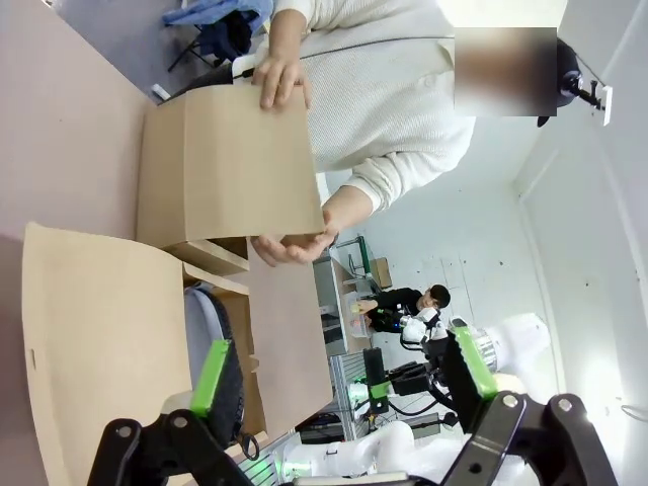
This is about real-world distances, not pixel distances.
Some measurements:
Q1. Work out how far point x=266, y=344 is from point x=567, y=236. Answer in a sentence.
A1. The distance of point x=266, y=344 from point x=567, y=236 is about 313.0 centimeters.

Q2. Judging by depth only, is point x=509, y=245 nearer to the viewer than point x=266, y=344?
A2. No

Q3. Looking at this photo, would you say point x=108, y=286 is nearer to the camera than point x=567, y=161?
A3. Yes

